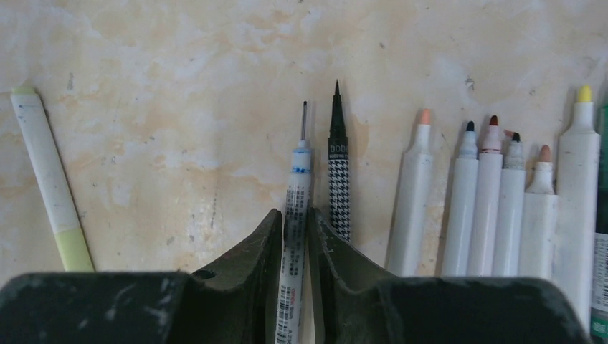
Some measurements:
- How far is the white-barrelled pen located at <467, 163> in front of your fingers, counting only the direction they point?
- 10 mm from the fingertips.
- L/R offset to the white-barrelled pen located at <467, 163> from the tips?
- 76 mm to the right.
